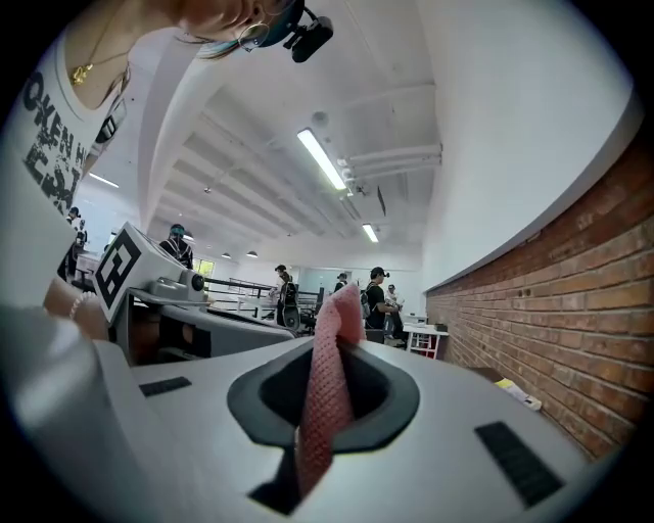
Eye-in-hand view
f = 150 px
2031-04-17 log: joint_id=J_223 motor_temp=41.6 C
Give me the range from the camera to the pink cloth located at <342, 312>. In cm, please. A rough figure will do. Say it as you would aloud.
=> ten centimetres
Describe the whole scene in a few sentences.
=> A gripper with light grey surfaces and a dark opening holds a piece of pink textured material in a large white room. A person wearing a light top with black lettering leans in at the upper left, and several people in dark clothes and caps stand in the background. A brick wall runs along the right side, and lights hang from the white ceiling.
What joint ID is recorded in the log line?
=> J_223
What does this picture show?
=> It shows a wide-angle view from a gripper camera of a pink textured item in a busy indoor workspace with people in the background.
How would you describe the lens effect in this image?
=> Strong fisheye distortion with dark corners
